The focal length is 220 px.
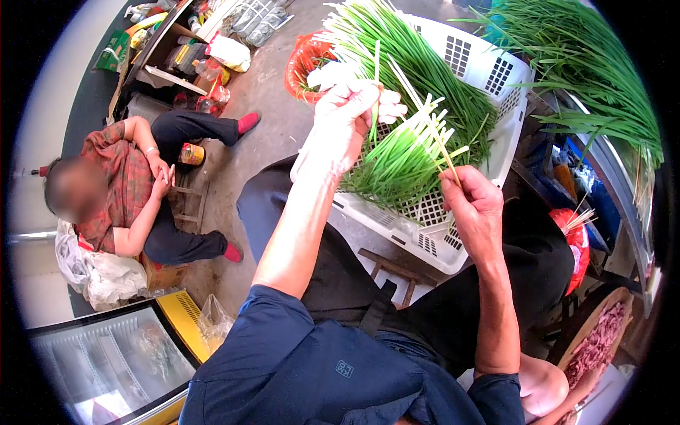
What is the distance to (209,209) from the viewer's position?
1.037 meters

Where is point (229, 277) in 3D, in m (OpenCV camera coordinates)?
(-0.547, 0.299, 0.964)

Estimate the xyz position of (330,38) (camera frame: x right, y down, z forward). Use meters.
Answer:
(-0.014, -0.323, 0.293)

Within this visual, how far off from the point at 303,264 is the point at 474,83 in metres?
0.575

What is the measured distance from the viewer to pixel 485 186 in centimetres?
19.7

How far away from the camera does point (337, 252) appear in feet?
1.330

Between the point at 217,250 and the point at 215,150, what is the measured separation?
54.9cm

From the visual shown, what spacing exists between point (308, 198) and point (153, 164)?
71.6cm

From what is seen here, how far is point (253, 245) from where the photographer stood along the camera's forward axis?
340 mm

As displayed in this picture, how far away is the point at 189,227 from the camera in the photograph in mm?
1065

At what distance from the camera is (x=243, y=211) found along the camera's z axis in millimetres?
336

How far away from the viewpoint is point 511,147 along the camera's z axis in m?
0.269

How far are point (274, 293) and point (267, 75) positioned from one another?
1056 millimetres

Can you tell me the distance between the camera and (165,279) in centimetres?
91.4

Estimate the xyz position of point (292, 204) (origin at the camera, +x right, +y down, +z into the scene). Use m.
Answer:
(-0.060, -0.018, 0.280)

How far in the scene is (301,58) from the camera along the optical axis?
0.567 metres

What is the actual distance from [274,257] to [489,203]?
28.3 cm

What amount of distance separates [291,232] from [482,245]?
0.239 meters
